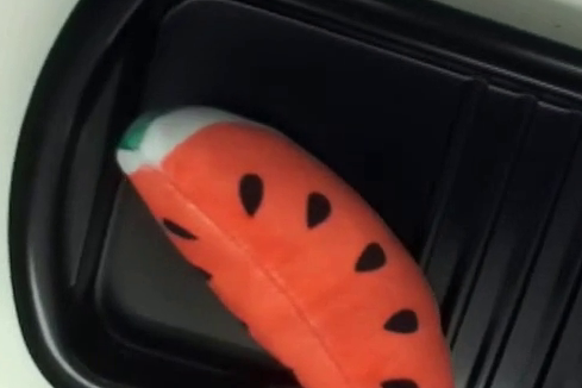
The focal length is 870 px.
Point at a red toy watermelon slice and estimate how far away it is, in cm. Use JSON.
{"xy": [317, 280], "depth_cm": 25.5}
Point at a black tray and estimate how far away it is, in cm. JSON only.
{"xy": [317, 54], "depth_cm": 28.1}
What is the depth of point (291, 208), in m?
0.248
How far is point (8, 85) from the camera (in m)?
0.285
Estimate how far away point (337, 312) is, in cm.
25.7
